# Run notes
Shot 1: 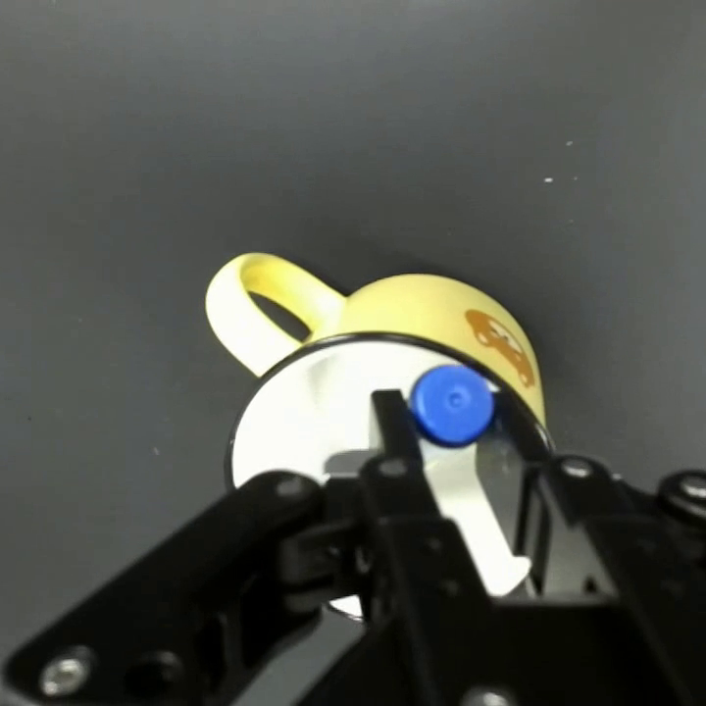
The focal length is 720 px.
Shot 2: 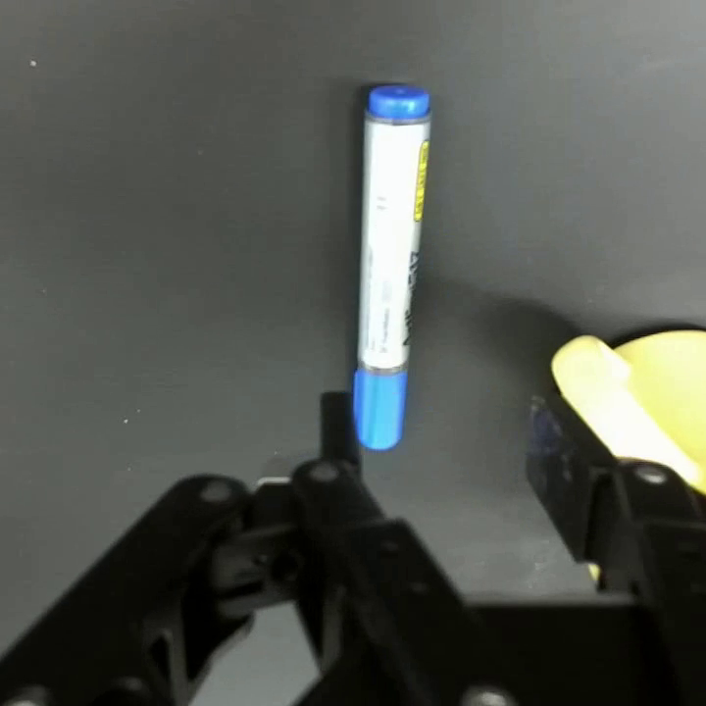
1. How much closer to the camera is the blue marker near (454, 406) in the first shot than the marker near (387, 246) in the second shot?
7.3 centimeters
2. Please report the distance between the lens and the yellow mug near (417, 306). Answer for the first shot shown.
21.9 centimeters
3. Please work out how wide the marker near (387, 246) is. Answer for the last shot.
2.0 centimeters
